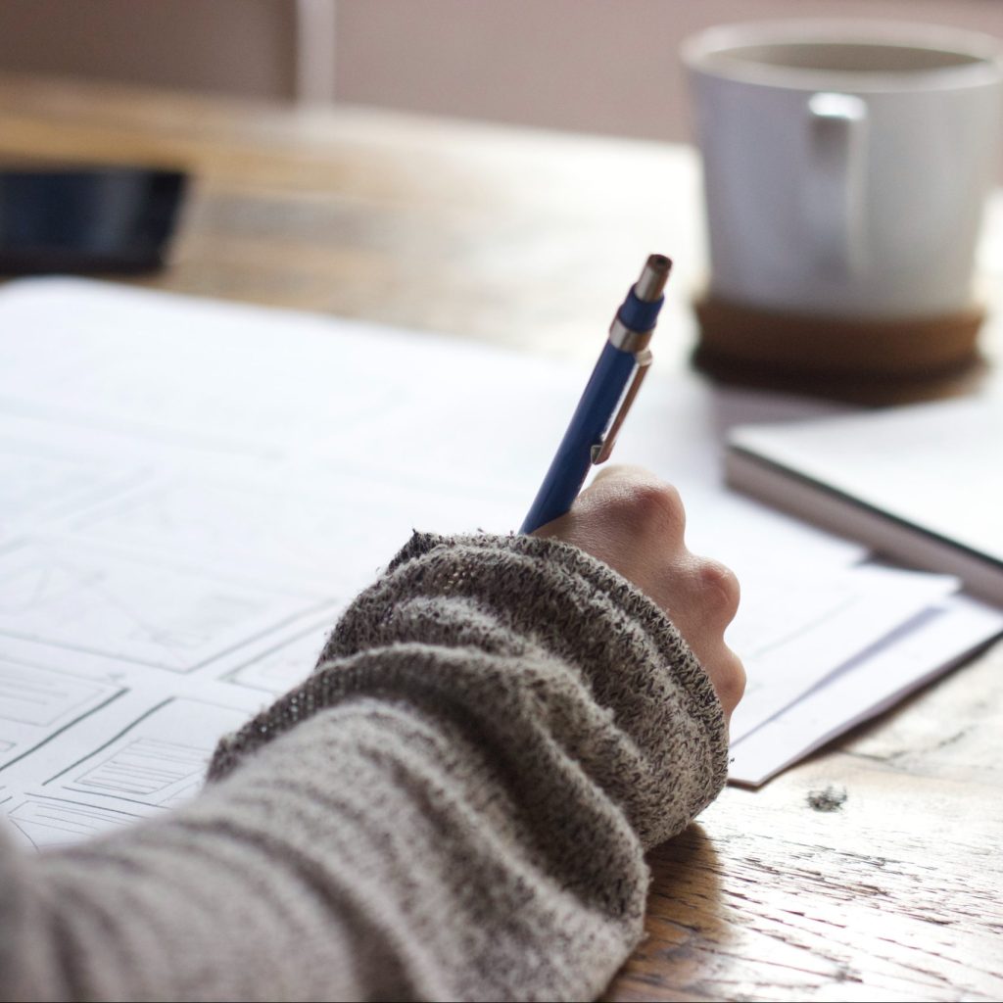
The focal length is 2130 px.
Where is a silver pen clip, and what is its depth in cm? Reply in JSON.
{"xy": [624, 408], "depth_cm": 51.3}
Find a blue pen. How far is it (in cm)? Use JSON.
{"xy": [602, 396], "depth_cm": 50.8}
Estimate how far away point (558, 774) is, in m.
0.45
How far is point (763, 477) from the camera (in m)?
0.71
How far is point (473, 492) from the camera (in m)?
0.69
